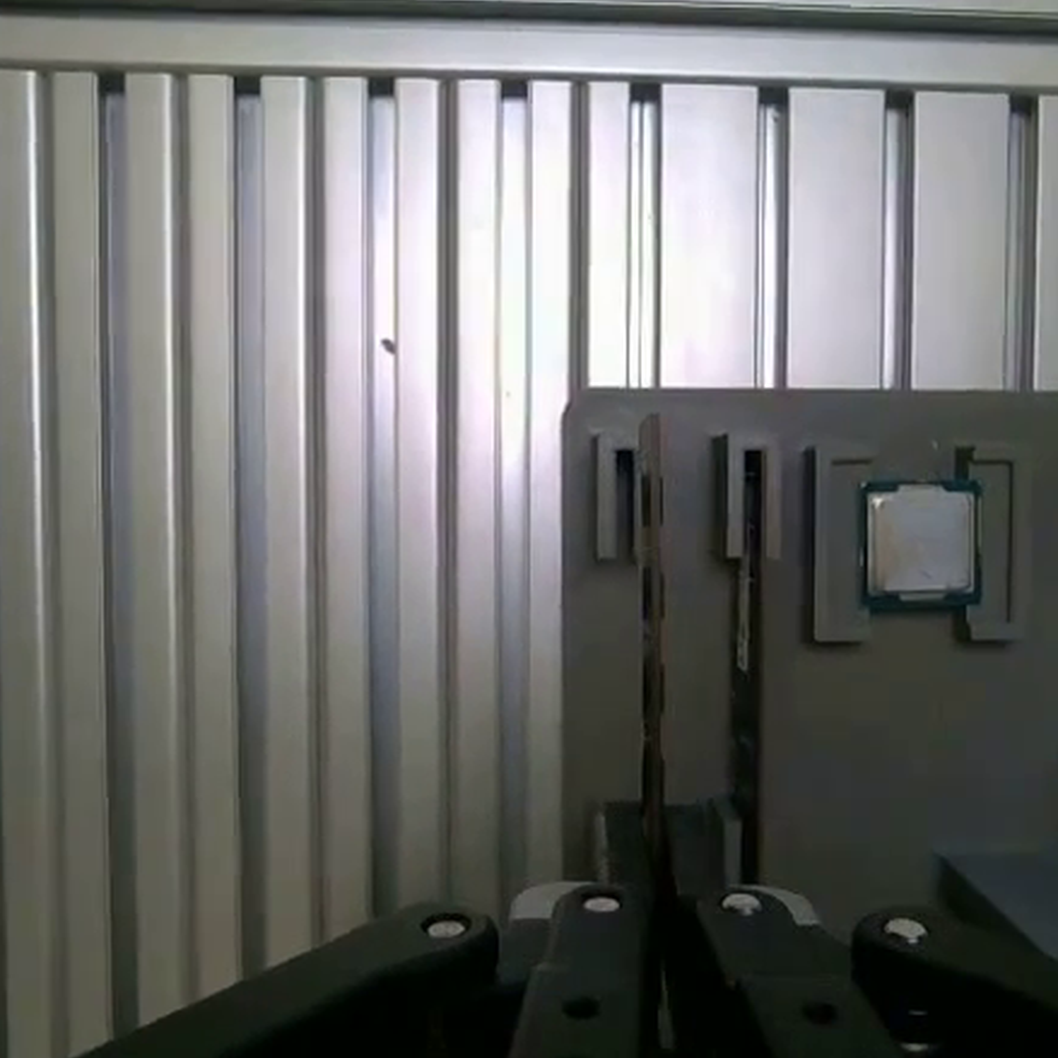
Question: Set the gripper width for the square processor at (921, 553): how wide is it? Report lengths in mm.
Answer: 34

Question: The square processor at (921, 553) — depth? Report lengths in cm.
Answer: 27.5

